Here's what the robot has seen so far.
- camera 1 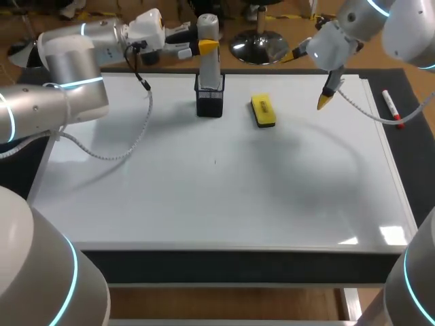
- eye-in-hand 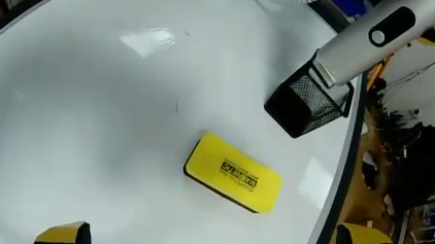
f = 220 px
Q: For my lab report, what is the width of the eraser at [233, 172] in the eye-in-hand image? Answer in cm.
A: 5.1 cm
